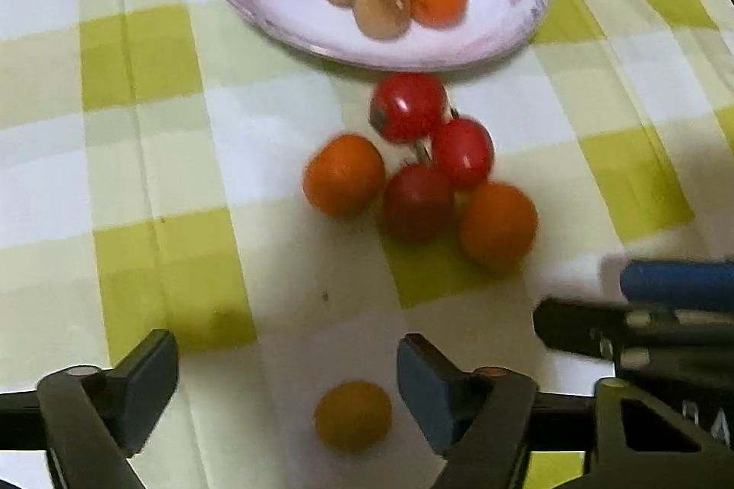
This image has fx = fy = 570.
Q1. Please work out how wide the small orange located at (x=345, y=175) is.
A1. It's about 0.032 metres across.

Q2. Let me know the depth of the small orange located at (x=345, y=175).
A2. Close to 0.207 metres.

